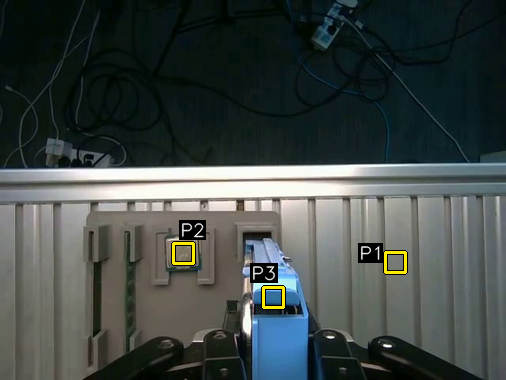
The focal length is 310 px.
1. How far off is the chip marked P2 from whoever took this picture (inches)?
roughly 12.7 inches
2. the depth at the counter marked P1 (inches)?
roughly 13.9 inches
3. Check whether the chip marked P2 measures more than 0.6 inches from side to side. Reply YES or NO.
YES
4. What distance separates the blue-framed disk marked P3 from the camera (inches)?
roughly 4.7 inches
